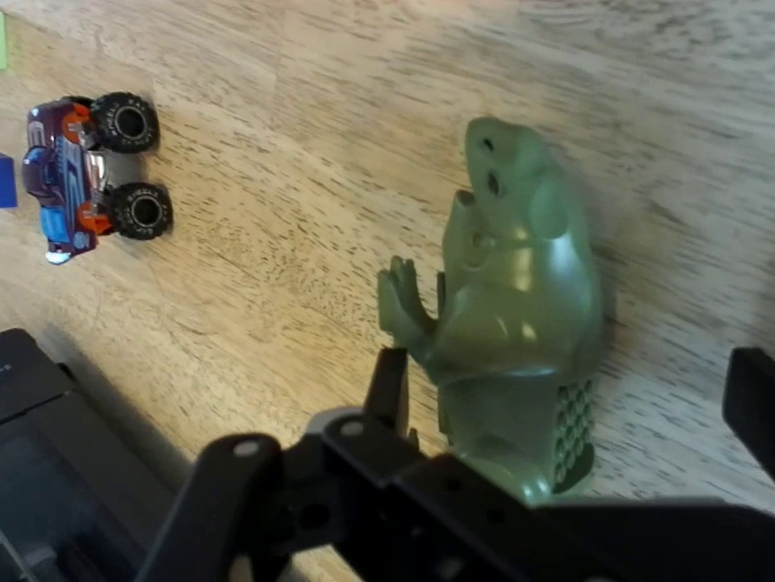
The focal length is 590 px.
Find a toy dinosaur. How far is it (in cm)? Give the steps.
Pixel: (519, 315)
Endpoints: (394, 339), (604, 286)
Span in pixels = √((604 − 394)² + (339 − 286)²) = 217 px
Physical span ≈ 5.9 cm
Depth = focal length × physical span / span in pixels = 590 × 5.9 / 217 = 16.0 cm
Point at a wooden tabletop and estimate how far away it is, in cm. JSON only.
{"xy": [324, 120], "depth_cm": 22.6}
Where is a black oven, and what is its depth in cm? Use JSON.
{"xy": [34, 477], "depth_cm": 32.0}
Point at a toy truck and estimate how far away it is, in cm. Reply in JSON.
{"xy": [67, 179], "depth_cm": 26.5}
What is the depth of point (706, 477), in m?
0.174
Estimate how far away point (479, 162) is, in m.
0.153
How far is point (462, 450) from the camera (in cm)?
16.4
